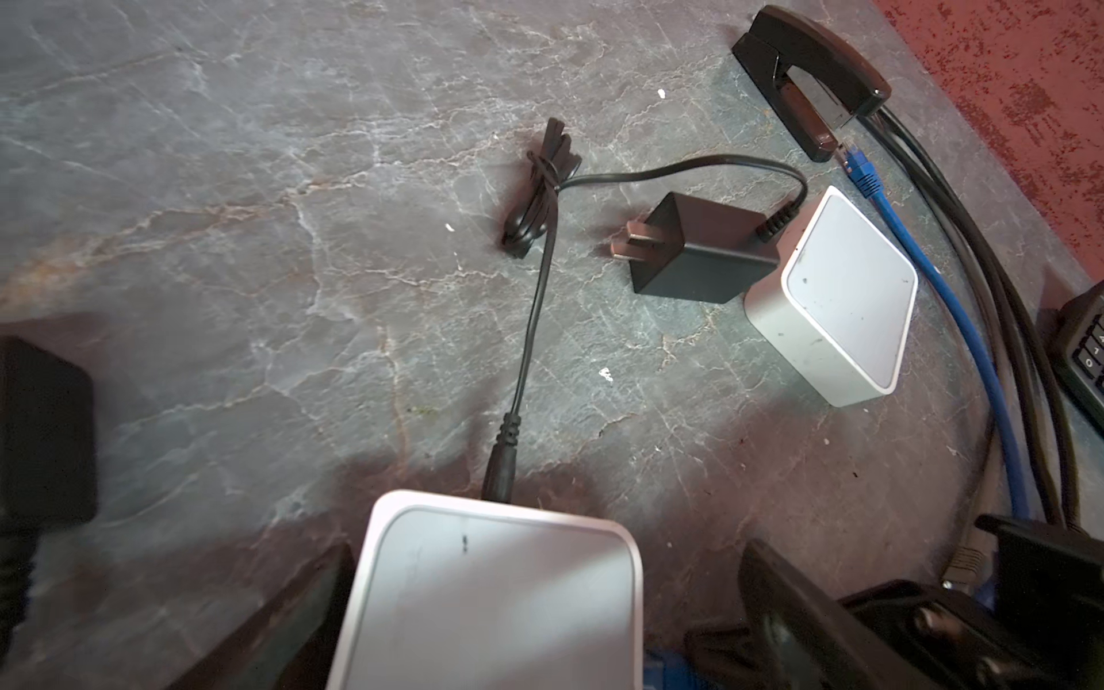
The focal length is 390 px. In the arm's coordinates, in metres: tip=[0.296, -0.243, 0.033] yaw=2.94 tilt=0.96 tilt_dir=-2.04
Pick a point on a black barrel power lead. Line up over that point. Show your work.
Black barrel power lead: pixel (499, 472)
Going straight down, the gripper lands at: (515, 562)
Offset right in the picture ≈ -0.007 m
Offset up in the picture ≈ 0.023 m
Picture right, in the arm's axes = (cos(yaw), sin(yaw)) = (cos(2.94), sin(2.94)) = (-0.980, 0.200)
Picture up, in the arm's axes = (-sin(yaw), cos(yaw)) = (-0.200, -0.980)
Move = offset right × picture right + offset up × picture up = -0.007 × (-0.980, 0.200) + 0.023 × (-0.200, -0.980) = (0.002, -0.024) m
Target = tip + move = (0.296, -0.243) + (0.002, -0.024) = (0.298, -0.267) m
Length of the move = √(0.002² + (-0.024)²) = 0.024 m
Lined up before the move (within 0.02 m)? 0.024 ≥ 0.02, so no
